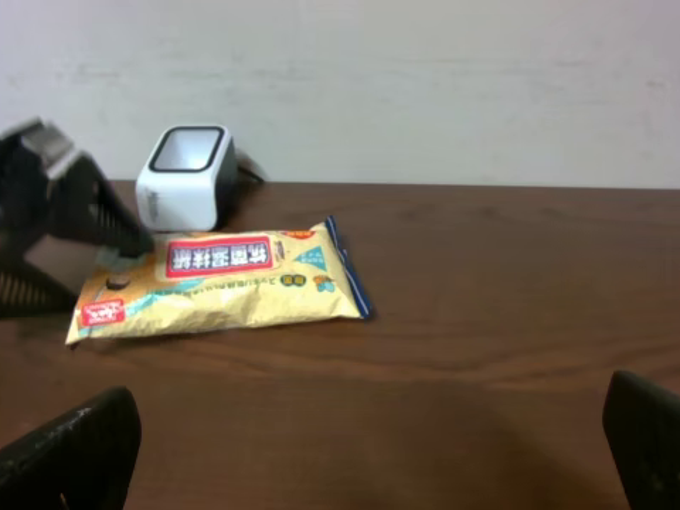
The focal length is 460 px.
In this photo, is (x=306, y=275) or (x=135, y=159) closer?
(x=306, y=275)

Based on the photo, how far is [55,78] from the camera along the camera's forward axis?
22.92 inches

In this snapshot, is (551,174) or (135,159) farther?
(135,159)

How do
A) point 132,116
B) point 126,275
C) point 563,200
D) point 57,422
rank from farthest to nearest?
1. point 132,116
2. point 563,200
3. point 126,275
4. point 57,422

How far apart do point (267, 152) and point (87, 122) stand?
23.9 cm

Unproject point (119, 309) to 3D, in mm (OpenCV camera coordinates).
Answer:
(-162, 40, 346)

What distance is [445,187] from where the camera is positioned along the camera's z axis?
1.888 ft

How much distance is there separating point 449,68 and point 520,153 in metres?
0.136

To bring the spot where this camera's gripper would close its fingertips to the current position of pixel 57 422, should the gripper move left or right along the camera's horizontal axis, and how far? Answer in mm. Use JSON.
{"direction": "left", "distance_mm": 51}

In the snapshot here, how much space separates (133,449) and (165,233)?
446 millimetres

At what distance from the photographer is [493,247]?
45.0cm

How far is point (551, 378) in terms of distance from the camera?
30.5 centimetres

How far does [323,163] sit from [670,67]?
0.408 meters

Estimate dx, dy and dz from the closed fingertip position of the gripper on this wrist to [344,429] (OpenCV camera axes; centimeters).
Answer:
(-0.1, 7.3, 18.8)

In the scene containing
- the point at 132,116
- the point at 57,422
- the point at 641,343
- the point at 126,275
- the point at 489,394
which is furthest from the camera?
the point at 132,116

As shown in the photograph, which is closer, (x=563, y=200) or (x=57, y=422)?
(x=57, y=422)

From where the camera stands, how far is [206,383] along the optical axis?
1.057ft

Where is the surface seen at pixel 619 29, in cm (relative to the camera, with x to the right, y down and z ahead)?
(29.7, -24.0, 46.9)

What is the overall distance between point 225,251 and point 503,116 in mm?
358

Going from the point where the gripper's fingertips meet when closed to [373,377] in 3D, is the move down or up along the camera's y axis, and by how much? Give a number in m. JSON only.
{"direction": "down", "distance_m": 0.050}

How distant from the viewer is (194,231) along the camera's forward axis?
506mm

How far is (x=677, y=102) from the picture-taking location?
0.498 meters

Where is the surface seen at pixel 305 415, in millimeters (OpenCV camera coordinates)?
(-22, 102, 293)

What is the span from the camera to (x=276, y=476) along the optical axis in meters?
0.259

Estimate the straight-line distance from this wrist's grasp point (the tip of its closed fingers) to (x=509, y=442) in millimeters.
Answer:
211

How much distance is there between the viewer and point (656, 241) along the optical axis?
0.445m

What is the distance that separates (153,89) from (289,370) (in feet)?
1.391
